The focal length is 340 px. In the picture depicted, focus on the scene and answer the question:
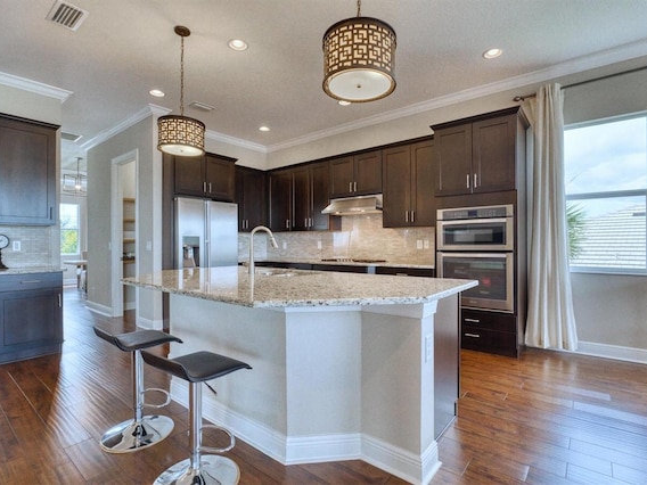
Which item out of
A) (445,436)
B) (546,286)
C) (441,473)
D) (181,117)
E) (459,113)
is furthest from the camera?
(459,113)

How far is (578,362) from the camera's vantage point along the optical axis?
324 cm

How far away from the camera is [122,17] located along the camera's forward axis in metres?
2.82

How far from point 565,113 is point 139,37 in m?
4.21

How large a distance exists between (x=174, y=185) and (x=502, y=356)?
4524 millimetres

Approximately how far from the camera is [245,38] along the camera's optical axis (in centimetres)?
308

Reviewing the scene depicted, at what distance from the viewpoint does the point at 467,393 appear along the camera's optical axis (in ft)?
8.61

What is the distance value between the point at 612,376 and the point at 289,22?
407cm

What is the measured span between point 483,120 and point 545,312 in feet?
6.86

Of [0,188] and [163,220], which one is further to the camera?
[163,220]

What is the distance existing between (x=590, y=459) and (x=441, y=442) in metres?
0.78

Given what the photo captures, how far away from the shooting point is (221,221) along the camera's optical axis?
17.1 feet

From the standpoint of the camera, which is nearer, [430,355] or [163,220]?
[430,355]

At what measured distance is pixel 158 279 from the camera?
246 centimetres

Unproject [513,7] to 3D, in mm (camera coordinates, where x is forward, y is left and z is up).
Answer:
(2606, -1469, 1819)

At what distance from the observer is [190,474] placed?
169 cm

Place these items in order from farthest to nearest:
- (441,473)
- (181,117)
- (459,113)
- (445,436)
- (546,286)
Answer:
(459,113)
(546,286)
(181,117)
(445,436)
(441,473)

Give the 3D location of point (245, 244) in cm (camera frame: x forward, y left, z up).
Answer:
(632, 141, -3)

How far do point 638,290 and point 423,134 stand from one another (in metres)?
2.89

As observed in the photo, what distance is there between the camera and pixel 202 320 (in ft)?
7.98

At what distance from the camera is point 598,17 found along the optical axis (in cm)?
272

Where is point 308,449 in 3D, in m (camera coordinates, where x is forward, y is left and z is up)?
(1.85, 0.08, -1.11)
